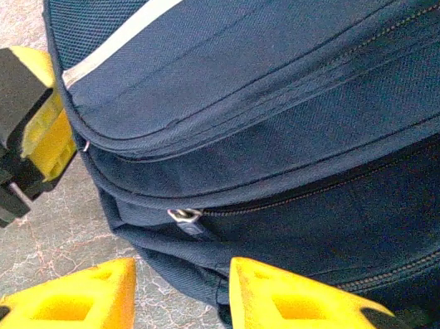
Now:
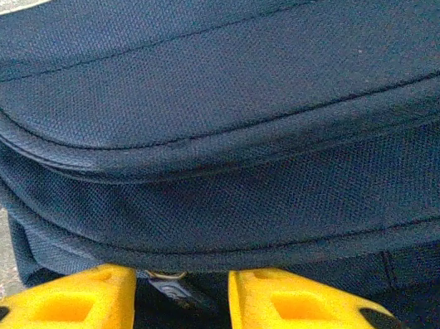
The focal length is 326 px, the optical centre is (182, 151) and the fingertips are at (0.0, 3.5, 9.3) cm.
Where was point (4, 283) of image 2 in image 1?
[53, 259]
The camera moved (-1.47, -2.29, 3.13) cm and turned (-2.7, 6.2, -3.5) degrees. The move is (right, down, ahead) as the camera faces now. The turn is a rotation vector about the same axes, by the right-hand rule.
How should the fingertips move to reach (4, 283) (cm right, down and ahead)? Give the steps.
In image 1: (53, 259)
Lens distortion: small
With the camera's turn undone = (53, 259) rotated by (2.7, -6.2, 3.5) degrees = (6, 238)
Parallax in y = 238 - 283 = -45 px
Pixels from centre = 238 - 151 = 87 px
Depth = (focal length · move down - pixels from centre · move ahead) / parallax = (326 · (-2.29) - 87 · 3.13) / (-45) = (-746.54 - 272.31) / (-45) = -1018.85 / (-45) = 22.6 cm
Right of the camera ≈ -12.5 cm
Down from the camera ≈ 9.3 cm
Offset = (right, down, depth) - fingertips = (-12.5, 9.3, 22.6) - (0.0, 3.5, 9.3) = (-12.5, 5.8, 13.3) cm
Between the fingers? no
